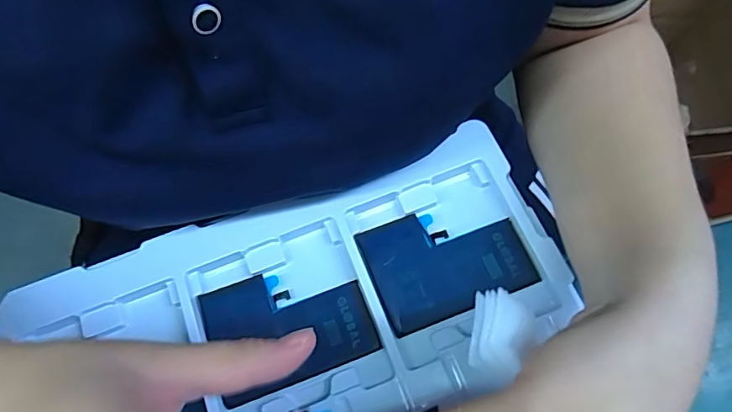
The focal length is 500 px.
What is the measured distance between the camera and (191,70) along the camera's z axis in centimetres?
21.0

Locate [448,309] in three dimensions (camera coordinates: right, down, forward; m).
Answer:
(0.047, 0.059, 0.285)

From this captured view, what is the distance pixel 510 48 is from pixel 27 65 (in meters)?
0.21

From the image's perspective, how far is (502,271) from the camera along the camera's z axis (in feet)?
0.96

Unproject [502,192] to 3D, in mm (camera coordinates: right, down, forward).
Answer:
(84, -8, 307)

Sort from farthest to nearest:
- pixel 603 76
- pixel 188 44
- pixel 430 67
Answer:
pixel 603 76
pixel 430 67
pixel 188 44

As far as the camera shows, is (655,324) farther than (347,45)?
No

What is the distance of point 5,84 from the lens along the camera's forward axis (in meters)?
0.20

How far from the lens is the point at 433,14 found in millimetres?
210

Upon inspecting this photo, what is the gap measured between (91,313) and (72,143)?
0.12 meters

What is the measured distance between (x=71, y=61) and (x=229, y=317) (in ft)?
0.52

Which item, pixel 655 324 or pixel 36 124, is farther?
pixel 36 124

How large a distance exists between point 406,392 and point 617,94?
199mm

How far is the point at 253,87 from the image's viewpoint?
0.737 ft

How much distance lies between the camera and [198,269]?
11.84 inches

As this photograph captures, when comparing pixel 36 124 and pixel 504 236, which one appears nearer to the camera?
pixel 36 124

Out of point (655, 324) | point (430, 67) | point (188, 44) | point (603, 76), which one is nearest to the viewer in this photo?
point (655, 324)

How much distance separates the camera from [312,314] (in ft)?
0.95

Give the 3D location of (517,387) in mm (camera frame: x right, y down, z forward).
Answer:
(55, 65, 181)

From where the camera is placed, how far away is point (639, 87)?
27.6 centimetres

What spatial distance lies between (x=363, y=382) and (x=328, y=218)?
0.10m

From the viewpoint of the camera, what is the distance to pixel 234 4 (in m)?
0.20

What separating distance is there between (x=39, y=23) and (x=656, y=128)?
28.4 cm
